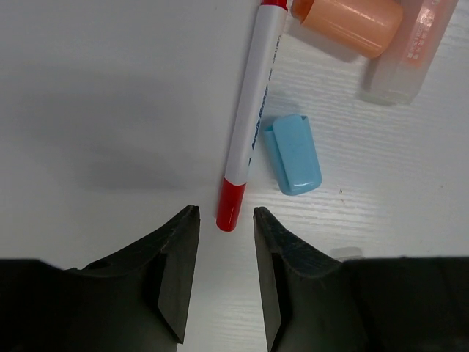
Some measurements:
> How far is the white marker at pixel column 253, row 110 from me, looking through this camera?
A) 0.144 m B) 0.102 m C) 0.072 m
A
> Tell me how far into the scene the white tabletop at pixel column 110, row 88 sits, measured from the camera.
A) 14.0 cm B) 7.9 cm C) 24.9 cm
A
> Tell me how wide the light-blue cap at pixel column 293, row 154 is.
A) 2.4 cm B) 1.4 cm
A
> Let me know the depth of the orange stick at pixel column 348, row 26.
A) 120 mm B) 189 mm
A
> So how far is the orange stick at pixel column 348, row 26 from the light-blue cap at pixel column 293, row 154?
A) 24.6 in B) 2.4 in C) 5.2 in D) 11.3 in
B
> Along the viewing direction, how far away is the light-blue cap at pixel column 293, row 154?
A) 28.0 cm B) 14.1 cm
B
